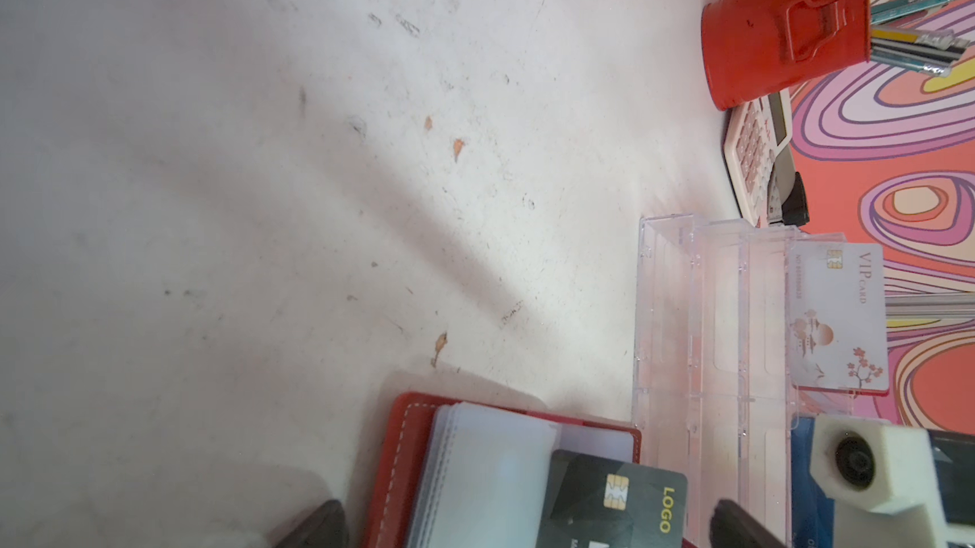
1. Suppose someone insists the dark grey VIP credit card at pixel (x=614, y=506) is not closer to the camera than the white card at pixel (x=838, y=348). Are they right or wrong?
wrong
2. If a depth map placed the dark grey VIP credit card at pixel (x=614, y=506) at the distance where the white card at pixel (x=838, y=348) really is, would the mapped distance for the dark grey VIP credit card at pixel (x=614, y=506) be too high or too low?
too high
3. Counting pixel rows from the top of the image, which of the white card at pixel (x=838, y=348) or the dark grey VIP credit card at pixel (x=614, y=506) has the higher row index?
the dark grey VIP credit card
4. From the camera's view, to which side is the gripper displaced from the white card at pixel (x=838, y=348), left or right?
left
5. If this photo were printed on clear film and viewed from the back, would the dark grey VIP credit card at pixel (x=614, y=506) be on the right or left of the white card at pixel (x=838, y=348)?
right
